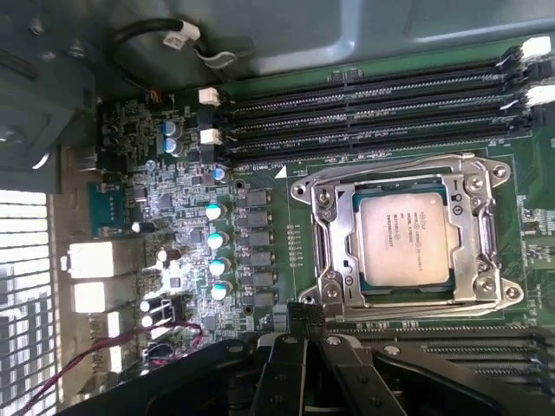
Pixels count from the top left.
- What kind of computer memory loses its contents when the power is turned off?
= Volatile memory, such as RAM
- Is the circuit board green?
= Yes, the circuit board is green.
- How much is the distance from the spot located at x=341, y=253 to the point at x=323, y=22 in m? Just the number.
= 0.104
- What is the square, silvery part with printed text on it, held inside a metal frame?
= It is a computer processor, or CPU.
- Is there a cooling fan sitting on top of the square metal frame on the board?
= No, there is no fan on top of the frame.
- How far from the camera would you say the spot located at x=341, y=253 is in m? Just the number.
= 0.166
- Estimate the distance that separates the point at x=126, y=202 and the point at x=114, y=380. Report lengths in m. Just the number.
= 0.096
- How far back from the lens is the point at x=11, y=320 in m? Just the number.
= 0.140
